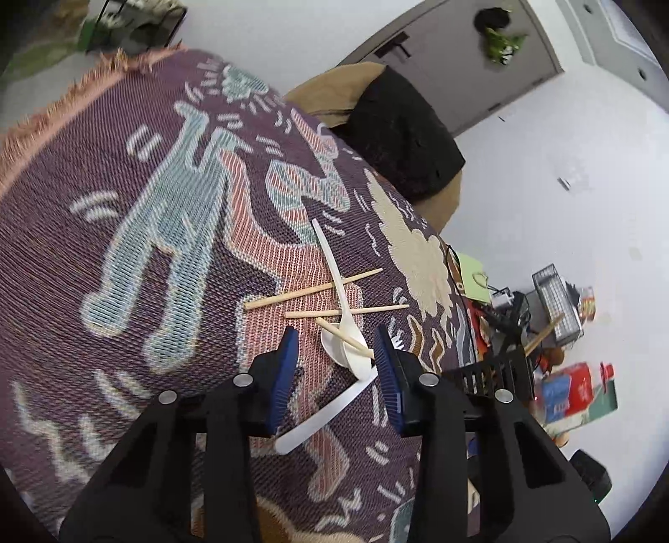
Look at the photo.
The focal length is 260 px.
- how far apart the surface at (509,93) and the surface at (171,366)
In cm, please. Use a full sentence.
- A straight line from the surface at (509,93) to the surface at (171,366) would be 204 cm long.
- Looking at this photo, what's the depth of the surface at (230,97), in cm? Use a full sentence.
- Seen from the camera, the surface at (230,97) lies at a depth of 24 cm.
- Is the surface at (257,298) more than 24 cm from where the picture was taken?
- no
- In terms of distance from the camera, by what margin does the surface at (241,94) exceed the surface at (171,366), in cm? Use a full sentence.
- The difference in camera distance, the surface at (241,94) minus the surface at (171,366), is 15 cm.
